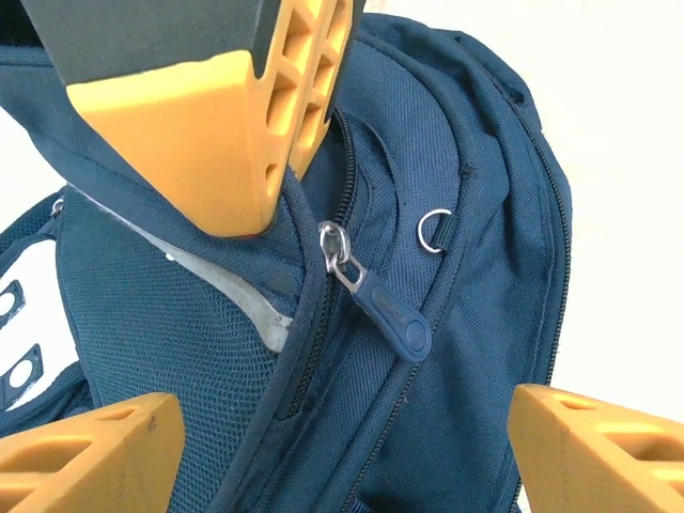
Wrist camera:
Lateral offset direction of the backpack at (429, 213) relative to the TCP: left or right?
I'm going with right.

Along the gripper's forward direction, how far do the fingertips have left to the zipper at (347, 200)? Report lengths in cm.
I'd say 4.8 cm.

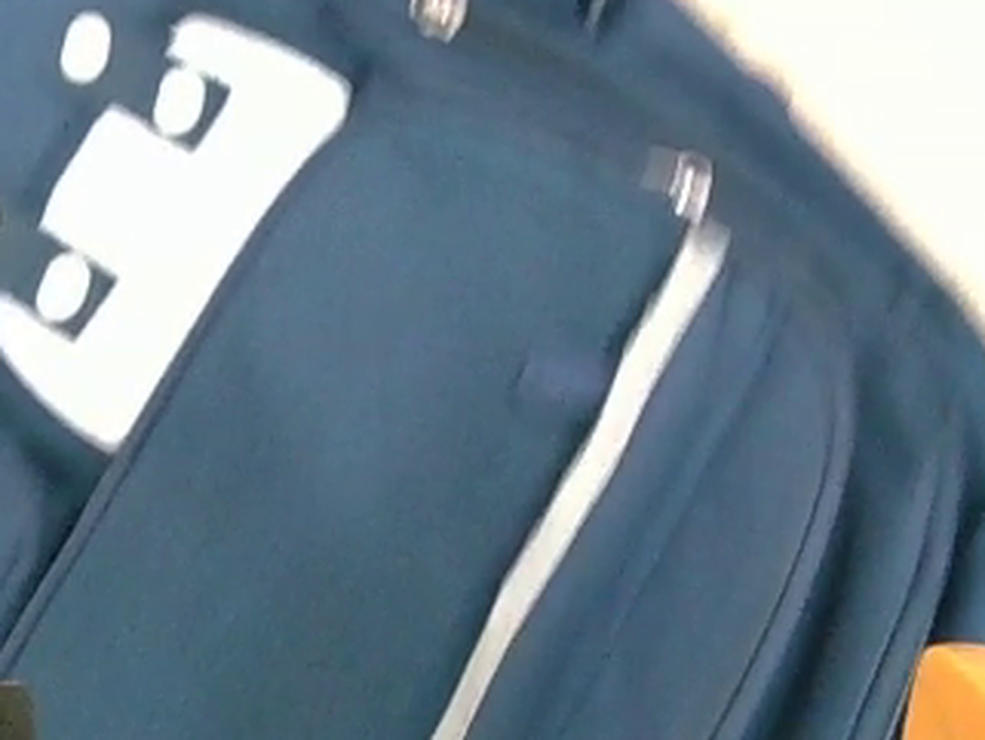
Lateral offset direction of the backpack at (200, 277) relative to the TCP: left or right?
I'm going with left.

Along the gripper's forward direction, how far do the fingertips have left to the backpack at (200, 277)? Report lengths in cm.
I'd say 20.2 cm.

